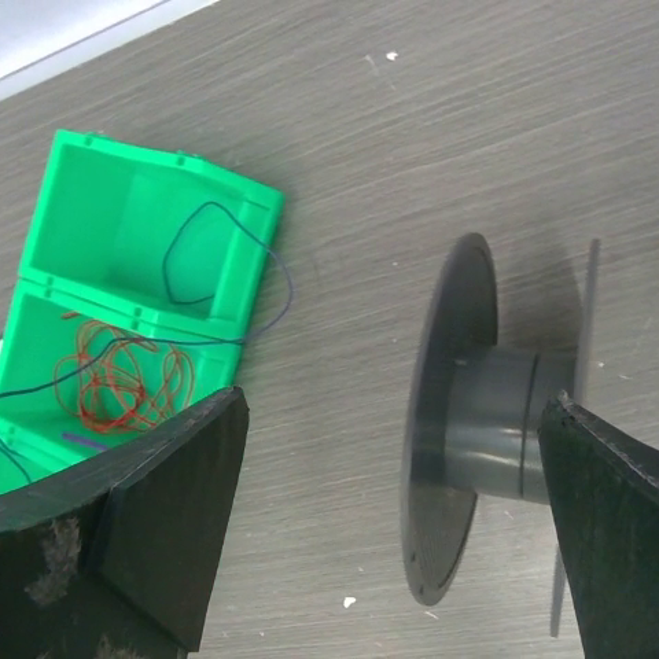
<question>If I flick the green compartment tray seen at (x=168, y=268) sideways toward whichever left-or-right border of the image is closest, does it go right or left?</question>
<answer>Left</answer>
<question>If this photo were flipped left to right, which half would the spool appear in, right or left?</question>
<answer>Left</answer>
